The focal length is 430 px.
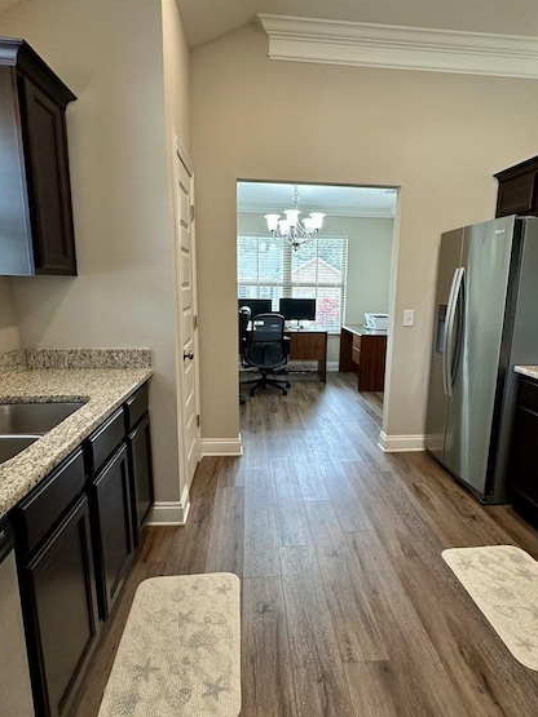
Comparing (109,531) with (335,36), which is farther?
(335,36)

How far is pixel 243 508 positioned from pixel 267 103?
115 inches

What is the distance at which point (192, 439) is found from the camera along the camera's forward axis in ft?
10.4

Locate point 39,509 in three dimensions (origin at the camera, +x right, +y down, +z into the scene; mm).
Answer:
(-624, 421, 1217)

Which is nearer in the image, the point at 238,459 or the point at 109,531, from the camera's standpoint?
the point at 109,531

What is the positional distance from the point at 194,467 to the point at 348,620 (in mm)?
1769

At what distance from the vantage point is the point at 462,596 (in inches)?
77.4

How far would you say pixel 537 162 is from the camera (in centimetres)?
295

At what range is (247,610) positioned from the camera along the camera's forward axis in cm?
192

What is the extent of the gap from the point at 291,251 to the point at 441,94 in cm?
389

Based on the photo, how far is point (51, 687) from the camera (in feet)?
4.13

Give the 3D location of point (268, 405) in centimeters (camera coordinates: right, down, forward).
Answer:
(2, 59, 530)

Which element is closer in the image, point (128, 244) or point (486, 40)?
point (128, 244)

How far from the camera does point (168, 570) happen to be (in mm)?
2216

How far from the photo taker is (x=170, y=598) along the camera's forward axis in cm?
200

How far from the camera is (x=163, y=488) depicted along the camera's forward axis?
264 cm

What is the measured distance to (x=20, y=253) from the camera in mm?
1985

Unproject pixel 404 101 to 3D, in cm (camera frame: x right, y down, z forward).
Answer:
(106, -197, 335)

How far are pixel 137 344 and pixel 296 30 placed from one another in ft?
8.23

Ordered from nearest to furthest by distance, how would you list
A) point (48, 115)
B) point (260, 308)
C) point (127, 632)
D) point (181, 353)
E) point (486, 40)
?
1. point (127, 632)
2. point (48, 115)
3. point (181, 353)
4. point (486, 40)
5. point (260, 308)

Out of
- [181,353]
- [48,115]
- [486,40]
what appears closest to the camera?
[48,115]

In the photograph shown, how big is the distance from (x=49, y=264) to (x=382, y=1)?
2.66m

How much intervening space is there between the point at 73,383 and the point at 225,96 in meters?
2.40
